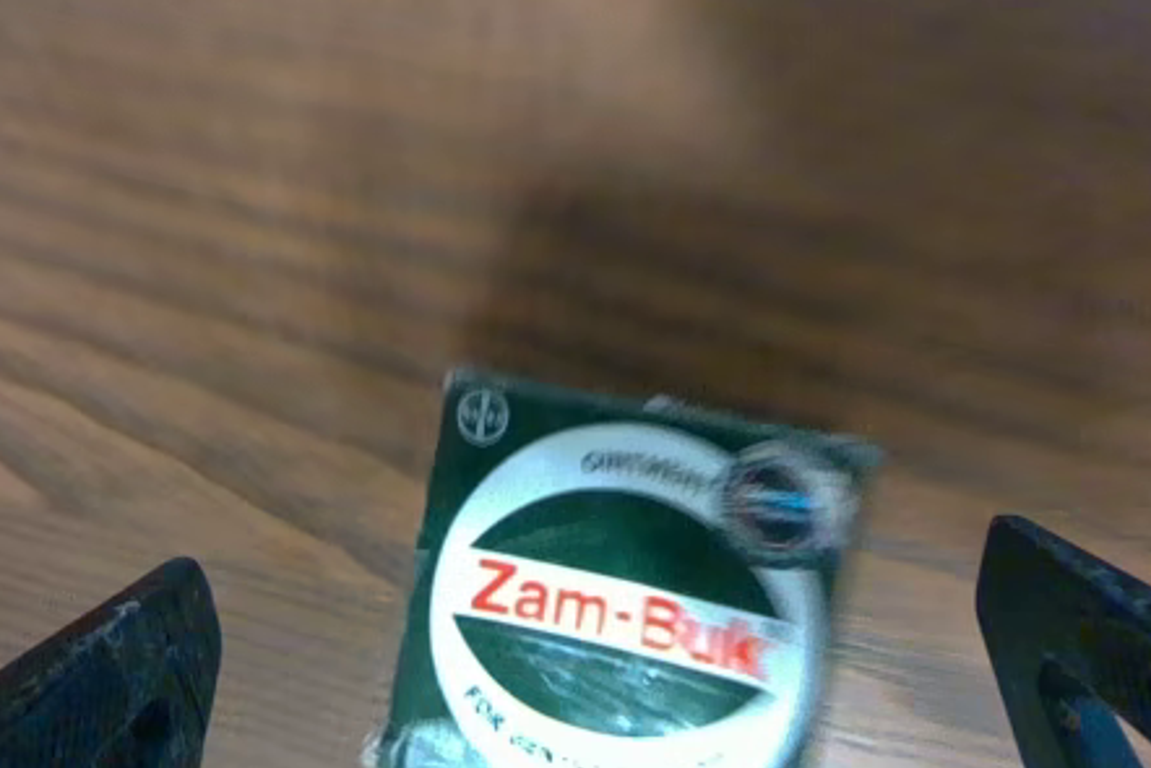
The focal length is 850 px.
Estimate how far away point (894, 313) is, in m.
0.143
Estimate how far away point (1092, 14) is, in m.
0.143
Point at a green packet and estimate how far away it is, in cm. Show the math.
Pixel: (636, 532)
Edges: (418, 566), (824, 647)
Size in pixels = sqrt((824 - 418)^2 + (647 - 566)^2) = 414 px
True size: about 5.8 cm
Depth = focal length * true size / size in pixels = 850 * 5.8 / 414 = 11.9 cm
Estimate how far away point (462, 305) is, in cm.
15.5
